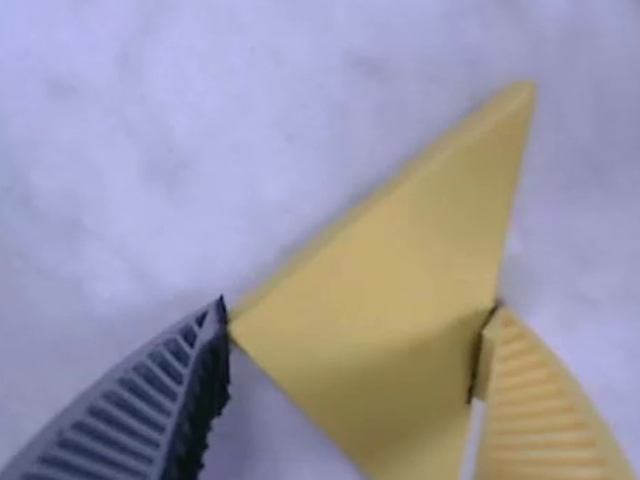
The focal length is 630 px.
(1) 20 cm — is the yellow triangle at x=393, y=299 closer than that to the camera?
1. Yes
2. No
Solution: 1.
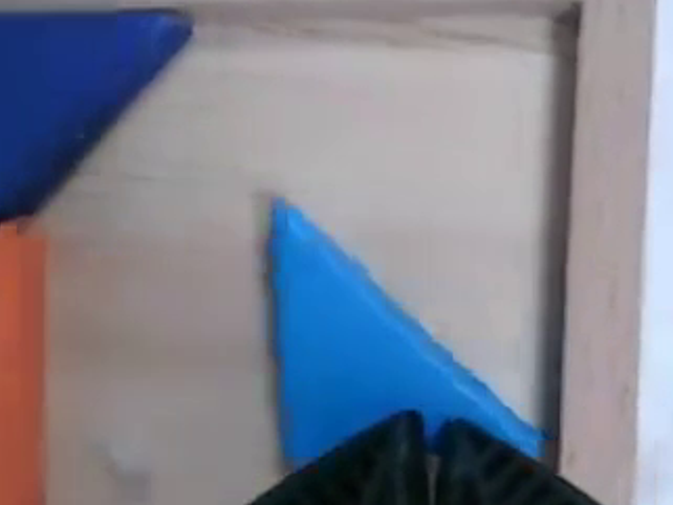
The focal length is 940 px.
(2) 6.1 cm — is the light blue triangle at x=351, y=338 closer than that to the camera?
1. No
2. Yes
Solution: 1.
